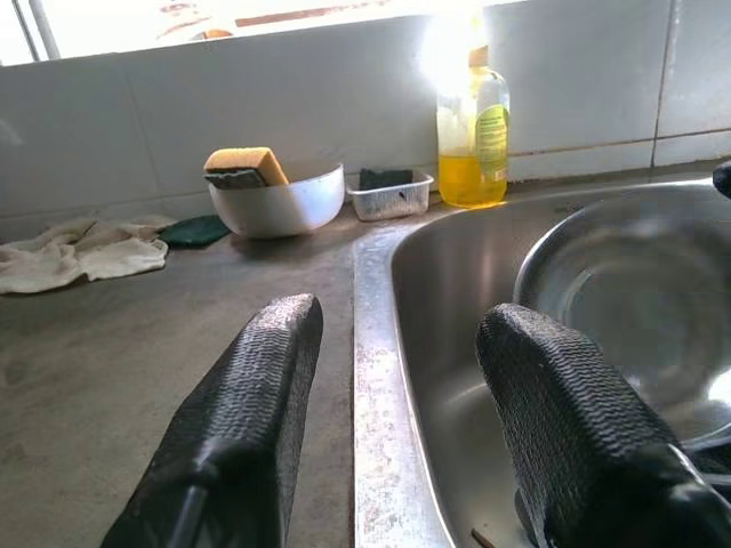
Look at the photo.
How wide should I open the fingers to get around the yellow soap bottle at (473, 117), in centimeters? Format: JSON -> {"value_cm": 7.0}
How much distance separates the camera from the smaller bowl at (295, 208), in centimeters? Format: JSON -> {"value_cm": 44.5}
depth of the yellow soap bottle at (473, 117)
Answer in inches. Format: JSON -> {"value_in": 18.3}
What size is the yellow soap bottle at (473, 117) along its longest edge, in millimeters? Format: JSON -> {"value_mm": 156}
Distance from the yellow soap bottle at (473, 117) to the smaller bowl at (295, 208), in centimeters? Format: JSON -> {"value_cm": 20.0}
